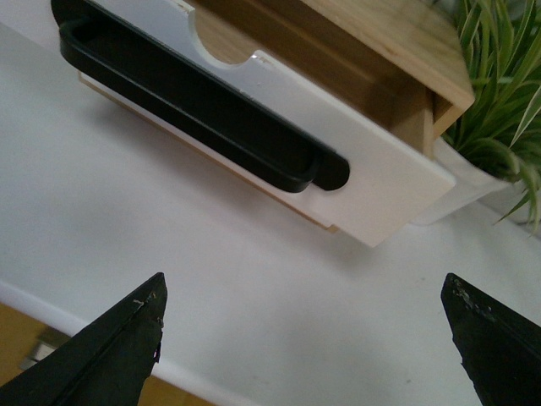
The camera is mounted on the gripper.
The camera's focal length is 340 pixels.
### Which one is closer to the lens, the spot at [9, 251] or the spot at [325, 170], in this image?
The spot at [325, 170]

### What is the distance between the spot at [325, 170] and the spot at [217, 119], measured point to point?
~74 mm

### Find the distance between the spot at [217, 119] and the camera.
~197 mm

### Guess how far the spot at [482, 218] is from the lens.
~601 mm

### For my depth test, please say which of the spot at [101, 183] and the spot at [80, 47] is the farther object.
The spot at [101, 183]

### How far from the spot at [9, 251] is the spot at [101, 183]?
~95 mm

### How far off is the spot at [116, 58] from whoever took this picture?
~193 mm

